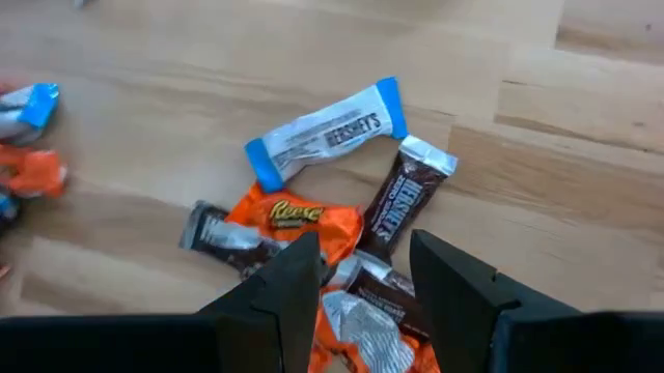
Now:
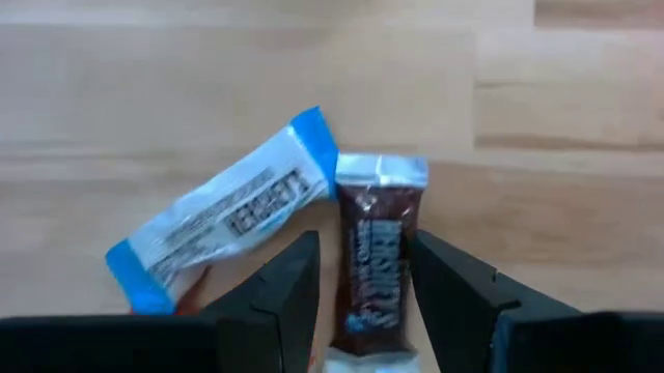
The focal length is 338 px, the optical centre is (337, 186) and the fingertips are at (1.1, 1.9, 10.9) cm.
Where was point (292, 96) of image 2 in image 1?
[379, 66]
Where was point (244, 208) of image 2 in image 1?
[338, 130]
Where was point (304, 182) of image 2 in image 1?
[377, 122]
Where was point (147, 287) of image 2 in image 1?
[268, 169]
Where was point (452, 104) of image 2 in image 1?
[484, 90]
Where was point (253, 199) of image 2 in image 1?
[345, 125]
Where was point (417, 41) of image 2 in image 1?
[469, 45]
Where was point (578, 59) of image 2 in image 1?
[581, 75]
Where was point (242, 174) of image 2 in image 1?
[340, 110]
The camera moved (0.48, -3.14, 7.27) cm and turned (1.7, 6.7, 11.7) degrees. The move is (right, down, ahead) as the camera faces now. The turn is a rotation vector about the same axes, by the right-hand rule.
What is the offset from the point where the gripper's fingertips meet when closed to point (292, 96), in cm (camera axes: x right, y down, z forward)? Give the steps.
Same point in image 1: (379, 66)
Lens distortion: small
Corrected for the turn = (379, 66) rotated by (-1.7, -6.7, -11.7) degrees = (316, 76)
Disparity in x = 316 - 292 = 24 px
Pixels from centre = 316 - 337 = -21 px
Depth = (focal length * move right - pixels from centre * move ahead) / disparity = (338 * 0.48 - (-21) * 7.27) / 24 = (162.24 - (-152.67)) / 24 = 314.91 / 24 = 13.1 cm
Right of the camera = (x - centre x) * depth / focal length = (292 - 337) * 13.1 / 338 = -1.7 cm
Down from the camera = (y - centre y) * depth / focal length = (96 - 186) * 13.1 / 338 = -3.5 cm
Offset = (right, down, depth) - fingertips = (-1.7, -3.5, 13.1) - (1.1, 1.9, 10.9) = (-2.8, -5.4, 2.2) cm
Between the fingers? no
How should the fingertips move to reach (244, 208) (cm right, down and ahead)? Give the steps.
Same point in image 1: (338, 130)
Lens distortion: small
Corrected for the turn = (338, 130) rotated by (-1.7, -6.7, -11.7) degrees = (288, 145)
Disparity in y = 145 - 208 = -63 px
Pixels from centre = 145 - 186 = -41 px
Depth = (focal length * move down - pixels from centre * move ahead) / disparity = (338 * (-3.14) - (-41) * 7.27) / (-63) = (-1061.32 - (-298.07)) / (-63) = -763.25 / (-63) = 12.1 cm
Right of the camera = (x - centre x) * depth / focal length = (244 - 337) * 12.1 / 338 = -3.3 cm
Down from the camera = (y - centre y) * depth / focal length = (208 - 186) * 12.1 / 338 = 0.8 cm
Offset = (right, down, depth) - fingertips = (-3.3, 0.8, 12.1) - (1.1, 1.9, 10.9) = (-4.4, -1.1, 1.2) cm
Between the fingers? maybe
